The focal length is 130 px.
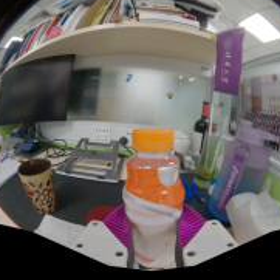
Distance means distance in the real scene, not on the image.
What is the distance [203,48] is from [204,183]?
1.543ft

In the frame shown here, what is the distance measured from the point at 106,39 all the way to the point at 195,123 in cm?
49.5

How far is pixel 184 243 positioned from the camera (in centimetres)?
6.4

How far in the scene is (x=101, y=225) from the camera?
8.6 centimetres

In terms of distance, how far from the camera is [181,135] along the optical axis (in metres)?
0.491

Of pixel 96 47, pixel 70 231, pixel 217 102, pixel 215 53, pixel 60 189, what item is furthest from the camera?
pixel 217 102

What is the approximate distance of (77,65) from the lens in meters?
0.543

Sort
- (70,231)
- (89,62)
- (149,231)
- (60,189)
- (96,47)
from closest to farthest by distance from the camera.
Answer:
(149,231)
(70,231)
(60,189)
(96,47)
(89,62)

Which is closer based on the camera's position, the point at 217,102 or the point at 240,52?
the point at 240,52

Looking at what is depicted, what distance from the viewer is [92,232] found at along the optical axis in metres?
0.075

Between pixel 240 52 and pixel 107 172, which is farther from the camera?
pixel 107 172

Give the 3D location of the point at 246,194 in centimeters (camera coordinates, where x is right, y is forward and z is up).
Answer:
(18.1, 16.2, -9.1)

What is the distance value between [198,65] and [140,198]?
63.3cm

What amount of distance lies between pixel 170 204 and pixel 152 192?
0.060 feet

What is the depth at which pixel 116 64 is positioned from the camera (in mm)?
543

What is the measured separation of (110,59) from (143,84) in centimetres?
20.0

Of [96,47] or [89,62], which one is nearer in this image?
[96,47]

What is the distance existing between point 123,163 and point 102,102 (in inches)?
11.49

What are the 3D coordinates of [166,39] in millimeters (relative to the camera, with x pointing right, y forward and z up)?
(78, 355, 343)

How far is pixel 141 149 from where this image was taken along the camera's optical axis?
0.098 meters

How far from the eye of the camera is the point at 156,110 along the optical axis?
59.3 centimetres

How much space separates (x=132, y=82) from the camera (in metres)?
0.567

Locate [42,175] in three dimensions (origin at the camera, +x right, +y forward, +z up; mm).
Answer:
(-181, 191, -61)
